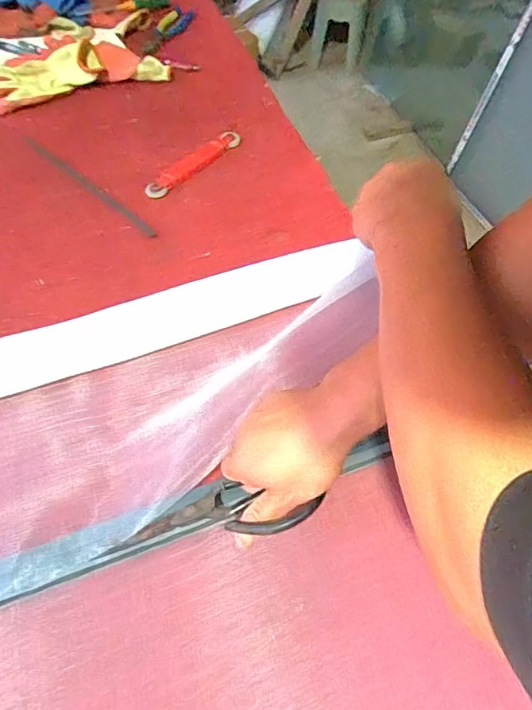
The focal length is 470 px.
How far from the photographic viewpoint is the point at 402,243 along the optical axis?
1.051ft

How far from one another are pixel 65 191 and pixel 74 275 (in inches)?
6.34

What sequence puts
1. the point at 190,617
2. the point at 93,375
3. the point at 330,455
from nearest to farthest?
the point at 330,455 < the point at 190,617 < the point at 93,375

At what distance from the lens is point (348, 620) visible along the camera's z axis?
0.433m

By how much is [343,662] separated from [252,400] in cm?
24.6

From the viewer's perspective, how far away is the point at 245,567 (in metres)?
0.448

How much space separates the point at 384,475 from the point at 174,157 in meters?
0.596

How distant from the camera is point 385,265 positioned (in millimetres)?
317

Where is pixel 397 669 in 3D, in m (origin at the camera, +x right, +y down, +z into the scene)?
(0.117, 0.279, 0.416)

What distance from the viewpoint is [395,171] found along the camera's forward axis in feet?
1.338

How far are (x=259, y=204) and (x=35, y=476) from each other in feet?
1.588

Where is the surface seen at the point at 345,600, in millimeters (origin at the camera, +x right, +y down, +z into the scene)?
(74, 230, 441)

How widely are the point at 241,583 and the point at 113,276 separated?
0.440m

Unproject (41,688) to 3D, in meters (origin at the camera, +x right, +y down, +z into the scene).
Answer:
(-0.189, 0.280, 0.401)

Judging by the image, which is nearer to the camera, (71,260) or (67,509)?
(67,509)

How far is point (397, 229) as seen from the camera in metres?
0.334

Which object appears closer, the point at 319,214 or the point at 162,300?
the point at 162,300

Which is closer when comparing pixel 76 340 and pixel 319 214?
pixel 76 340

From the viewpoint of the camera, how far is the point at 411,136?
2.267 m

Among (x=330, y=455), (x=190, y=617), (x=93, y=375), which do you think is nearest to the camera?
(x=330, y=455)

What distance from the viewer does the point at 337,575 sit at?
1.480ft

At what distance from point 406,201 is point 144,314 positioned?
1.113 feet

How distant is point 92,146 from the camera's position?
2.536ft
